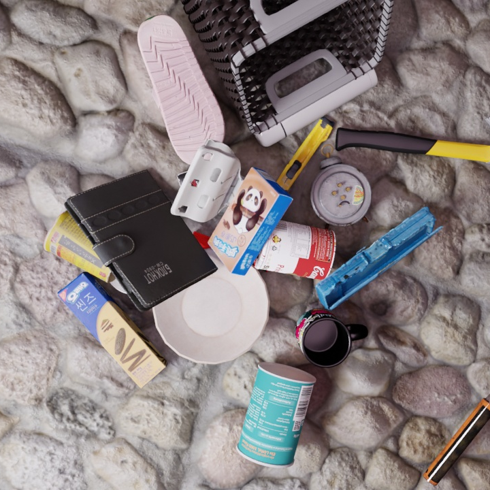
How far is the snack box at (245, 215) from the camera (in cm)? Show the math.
Edge pixels: (276, 181), (223, 264)
Physical span ~ 15.5 cm
Span in the image = sqrt((276 - 223)**2 + (264 - 181)**2) = 98 px
Focal length ~ 620 px
Distance = focal length * physical span / span in the image = 620 * 15.5 / 98 = 98.1 cm
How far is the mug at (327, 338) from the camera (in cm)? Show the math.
Edge pixels: (295, 334), (368, 334)
Physical span ~ 12.2 cm
Span in the image = 368 - 295 = 73 px
Distance = focal length * physical span / span in the image = 620 * 12.2 / 73 = 103.6 cm
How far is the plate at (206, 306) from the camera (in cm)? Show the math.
Edge pixels: (258, 271), (176, 354)
Physical span ~ 19.3 cm
Span in the image = sqrt((258 - 176)**2 + (354 - 271)**2) = 117 px
Distance = focal length * physical span / span in the image = 620 * 19.3 / 117 = 102.3 cm
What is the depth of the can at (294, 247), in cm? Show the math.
Edge pixels: (263, 246), (334, 259)
Physical span ~ 11.9 cm
Span in the image = sqrt((334 - 263)**2 + (259 - 246)**2) = 72 px
Distance = focal length * physical span / span in the image = 620 * 11.9 / 72 = 102.5 cm
